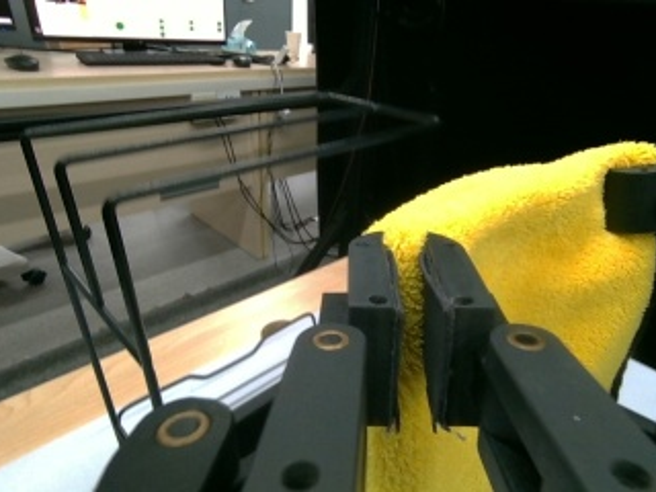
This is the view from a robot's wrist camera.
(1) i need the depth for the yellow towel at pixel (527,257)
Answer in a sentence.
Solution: The scene depth at the yellow towel at pixel (527,257) is 0.15 metres.
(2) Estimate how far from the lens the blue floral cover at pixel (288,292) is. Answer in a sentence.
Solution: I can't see the blue floral cover here.
